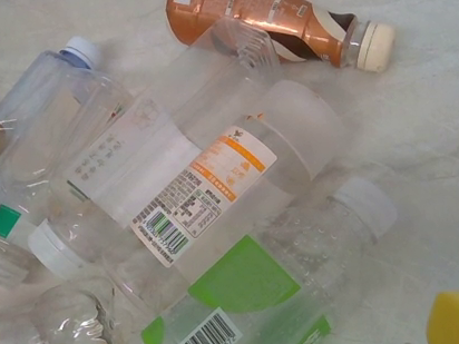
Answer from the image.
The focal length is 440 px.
Scanning the photo from top to bottom, which of the green-labelled bottle seen at (251, 302) or the bottles seen at (184, 179) would you reach first?
A. the bottles B. the green-labelled bottle
A
In a top-to-bottom list of what's in the photo, would the bottles seen at (184, 179) be placed after the green-labelled bottle seen at (251, 302)?
A. yes B. no
B
